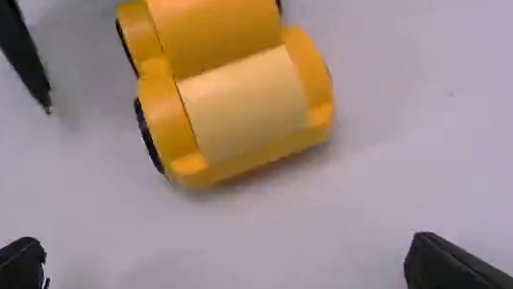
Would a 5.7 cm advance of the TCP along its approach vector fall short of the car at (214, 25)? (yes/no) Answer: no
